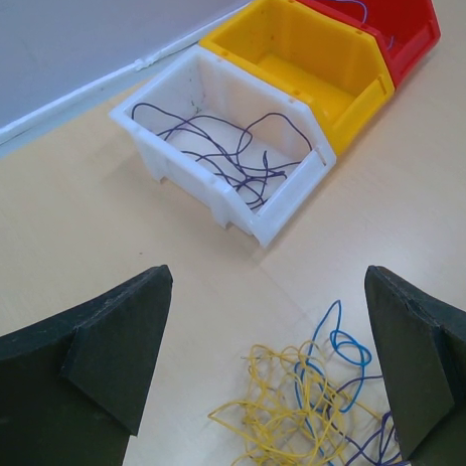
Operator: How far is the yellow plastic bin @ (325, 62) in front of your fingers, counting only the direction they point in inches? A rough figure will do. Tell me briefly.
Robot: Roughly 14 in.
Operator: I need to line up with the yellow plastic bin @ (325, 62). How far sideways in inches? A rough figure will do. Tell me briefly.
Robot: Looks like 2 in right.
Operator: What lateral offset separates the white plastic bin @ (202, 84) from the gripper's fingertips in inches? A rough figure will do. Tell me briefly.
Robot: Maybe 3 in left.
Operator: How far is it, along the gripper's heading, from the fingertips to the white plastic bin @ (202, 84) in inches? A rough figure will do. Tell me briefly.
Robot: Approx. 12 in.
